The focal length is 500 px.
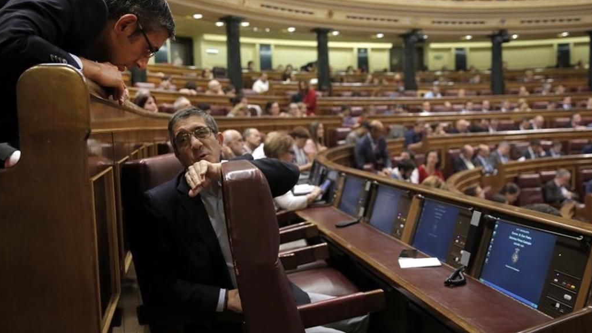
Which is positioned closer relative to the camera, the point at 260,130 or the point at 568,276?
the point at 568,276

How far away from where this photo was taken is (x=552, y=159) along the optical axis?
606 cm

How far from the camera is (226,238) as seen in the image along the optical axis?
1.22m

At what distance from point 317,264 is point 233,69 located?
22.8ft

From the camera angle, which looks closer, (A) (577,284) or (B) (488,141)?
(A) (577,284)

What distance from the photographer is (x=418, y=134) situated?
22.4 ft

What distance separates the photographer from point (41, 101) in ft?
1.97

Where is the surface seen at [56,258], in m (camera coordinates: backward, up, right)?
(-0.62, -0.12, -0.30)

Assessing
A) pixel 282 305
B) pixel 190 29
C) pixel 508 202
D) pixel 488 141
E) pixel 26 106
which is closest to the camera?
pixel 26 106

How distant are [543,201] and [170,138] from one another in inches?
191

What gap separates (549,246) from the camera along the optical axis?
4.03 feet

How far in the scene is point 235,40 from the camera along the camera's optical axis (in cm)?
870

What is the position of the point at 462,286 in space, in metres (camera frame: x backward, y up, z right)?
(-1.34, -0.32, 0.45)

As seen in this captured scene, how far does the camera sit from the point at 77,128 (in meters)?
0.61

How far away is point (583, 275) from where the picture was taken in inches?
44.1

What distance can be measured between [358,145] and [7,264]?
173 inches

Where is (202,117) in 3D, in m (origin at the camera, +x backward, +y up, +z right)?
(-1.38, 0.14, -0.26)

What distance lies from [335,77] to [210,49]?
3.23m

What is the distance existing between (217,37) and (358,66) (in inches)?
176

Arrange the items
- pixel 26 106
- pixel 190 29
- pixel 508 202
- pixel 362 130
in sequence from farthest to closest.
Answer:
pixel 190 29 → pixel 362 130 → pixel 508 202 → pixel 26 106

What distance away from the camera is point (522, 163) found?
228 inches

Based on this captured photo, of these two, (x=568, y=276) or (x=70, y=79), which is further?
(x=568, y=276)

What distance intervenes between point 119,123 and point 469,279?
1.03 metres
